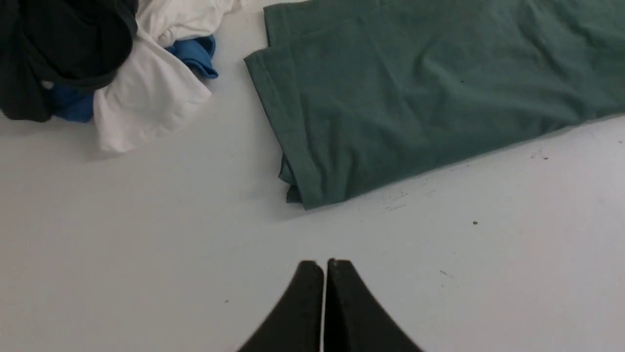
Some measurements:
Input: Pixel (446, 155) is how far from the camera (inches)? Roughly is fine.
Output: about 18 in
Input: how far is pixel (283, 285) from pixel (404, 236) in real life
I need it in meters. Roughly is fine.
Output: about 0.14 m
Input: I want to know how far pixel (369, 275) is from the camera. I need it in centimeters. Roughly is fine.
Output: about 45 cm
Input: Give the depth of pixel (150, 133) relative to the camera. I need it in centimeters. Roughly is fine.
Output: about 54 cm
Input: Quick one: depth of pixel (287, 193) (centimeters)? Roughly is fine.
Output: about 49 cm
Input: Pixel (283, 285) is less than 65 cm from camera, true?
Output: yes
